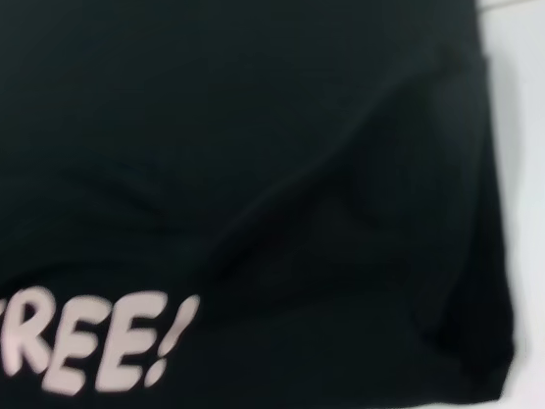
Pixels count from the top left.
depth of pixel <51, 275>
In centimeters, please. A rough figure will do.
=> 39
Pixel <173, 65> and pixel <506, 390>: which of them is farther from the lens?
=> pixel <173, 65>
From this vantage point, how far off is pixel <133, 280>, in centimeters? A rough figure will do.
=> 35
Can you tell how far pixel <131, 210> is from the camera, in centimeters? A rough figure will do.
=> 38
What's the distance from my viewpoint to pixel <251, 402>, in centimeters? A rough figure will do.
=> 29
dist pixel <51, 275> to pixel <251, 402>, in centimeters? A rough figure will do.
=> 17
